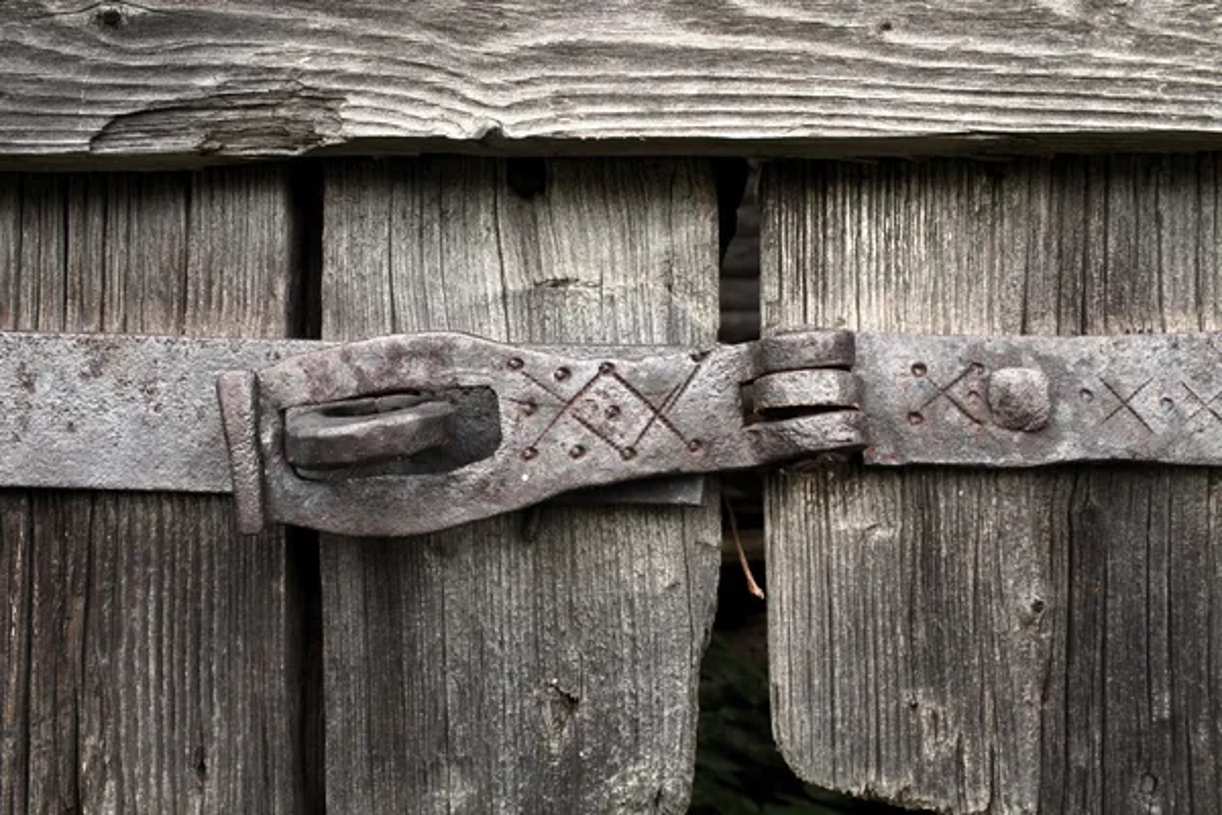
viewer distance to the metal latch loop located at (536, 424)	0.604 m
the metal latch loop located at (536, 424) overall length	0.195 m
